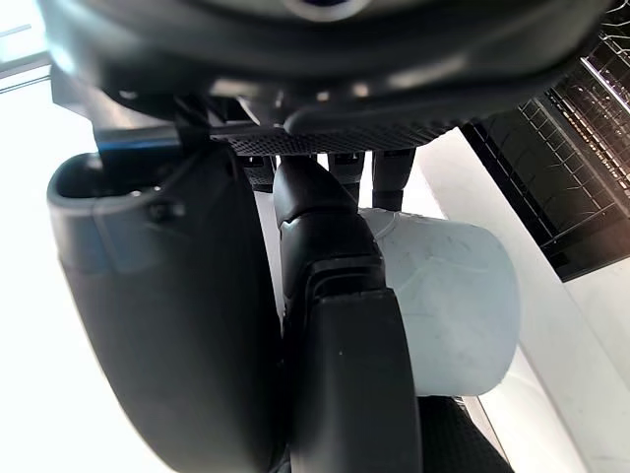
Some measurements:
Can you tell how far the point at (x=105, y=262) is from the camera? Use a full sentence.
In camera coordinates, the point at (x=105, y=262) has a depth of 4.6 centimetres.
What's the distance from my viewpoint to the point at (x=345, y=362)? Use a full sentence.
Measured from the camera, the point at (x=345, y=362) is 6.4 centimetres away.
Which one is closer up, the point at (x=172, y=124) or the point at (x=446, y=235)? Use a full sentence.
Between the point at (x=172, y=124) and the point at (x=446, y=235), the one that comes first in depth is the point at (x=172, y=124).
